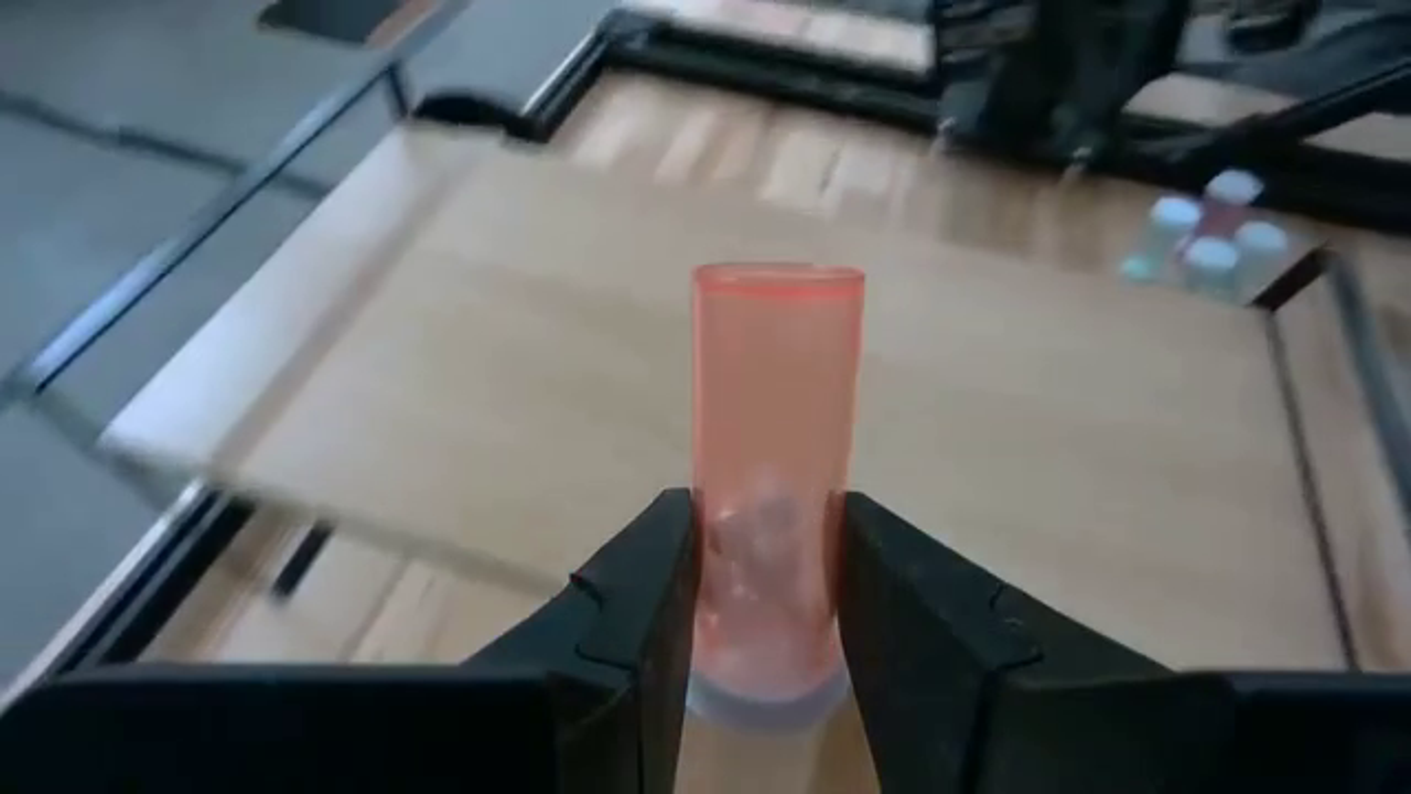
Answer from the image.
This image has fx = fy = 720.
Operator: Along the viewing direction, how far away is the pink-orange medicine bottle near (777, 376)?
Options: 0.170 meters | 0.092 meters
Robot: 0.092 meters
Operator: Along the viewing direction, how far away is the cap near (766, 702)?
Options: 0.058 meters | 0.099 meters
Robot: 0.099 meters
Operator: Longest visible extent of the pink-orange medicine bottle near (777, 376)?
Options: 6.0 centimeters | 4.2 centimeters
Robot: 6.0 centimeters
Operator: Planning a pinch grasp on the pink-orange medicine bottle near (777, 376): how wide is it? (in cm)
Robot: 2.1 centimeters
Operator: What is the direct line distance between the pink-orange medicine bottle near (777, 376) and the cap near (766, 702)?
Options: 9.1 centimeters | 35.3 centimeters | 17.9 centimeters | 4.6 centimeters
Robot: 4.6 centimeters
